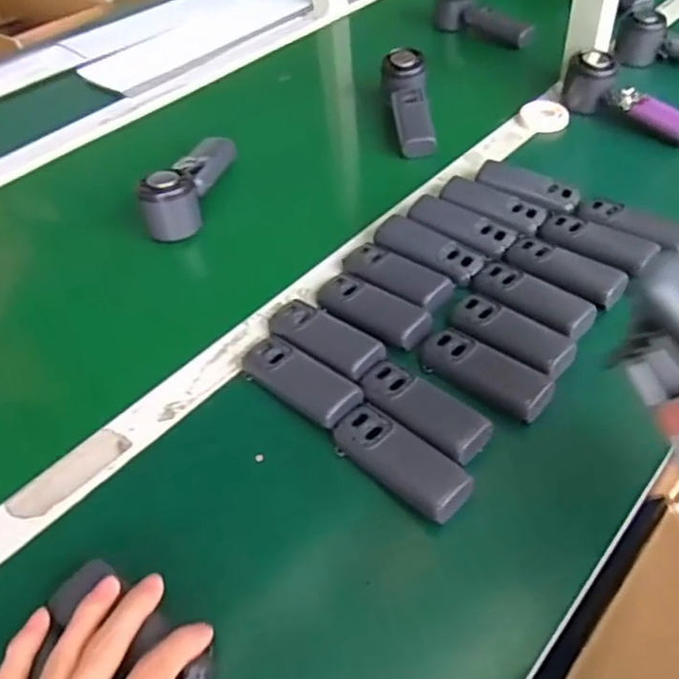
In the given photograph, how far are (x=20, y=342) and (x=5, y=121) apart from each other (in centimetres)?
45.9

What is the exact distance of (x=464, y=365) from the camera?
49.0 cm

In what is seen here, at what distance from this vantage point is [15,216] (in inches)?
40.96

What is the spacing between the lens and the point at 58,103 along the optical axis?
0.881 meters

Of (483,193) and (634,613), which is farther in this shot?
(483,193)

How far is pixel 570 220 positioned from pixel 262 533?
0.396 m

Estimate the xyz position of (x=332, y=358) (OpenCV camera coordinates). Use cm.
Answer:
(-0.4, 1.5, 50.4)

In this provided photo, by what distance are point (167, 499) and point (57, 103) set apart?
652 mm

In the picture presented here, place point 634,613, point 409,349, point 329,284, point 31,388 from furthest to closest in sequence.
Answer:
point 31,388 > point 329,284 > point 409,349 > point 634,613

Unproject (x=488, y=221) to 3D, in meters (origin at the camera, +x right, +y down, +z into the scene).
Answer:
(0.144, -0.113, 0.602)

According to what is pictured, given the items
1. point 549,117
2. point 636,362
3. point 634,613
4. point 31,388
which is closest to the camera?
point 636,362

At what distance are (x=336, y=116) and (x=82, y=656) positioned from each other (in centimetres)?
96.9

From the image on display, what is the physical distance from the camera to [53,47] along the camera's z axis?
38.41 inches

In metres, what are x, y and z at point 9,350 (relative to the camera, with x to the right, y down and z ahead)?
(-0.602, 0.021, 1.190)

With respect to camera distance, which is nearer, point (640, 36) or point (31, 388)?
point (640, 36)

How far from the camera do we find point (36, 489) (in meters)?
0.465

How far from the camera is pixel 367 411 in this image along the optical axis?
46.8 centimetres

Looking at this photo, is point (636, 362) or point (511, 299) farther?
point (511, 299)

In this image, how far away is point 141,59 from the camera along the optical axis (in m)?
0.940

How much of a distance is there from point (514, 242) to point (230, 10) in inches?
27.33

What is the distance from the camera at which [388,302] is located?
0.538 meters

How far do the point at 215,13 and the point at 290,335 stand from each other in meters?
0.719

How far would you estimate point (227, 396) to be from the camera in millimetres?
509
